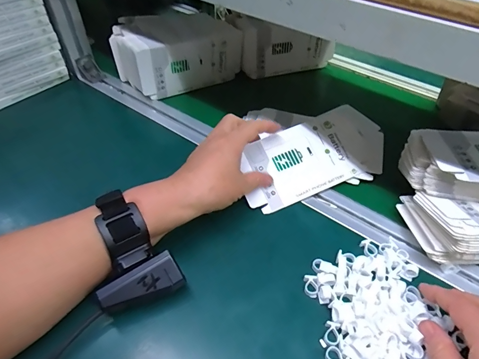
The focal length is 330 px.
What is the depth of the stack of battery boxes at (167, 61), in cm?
56.1
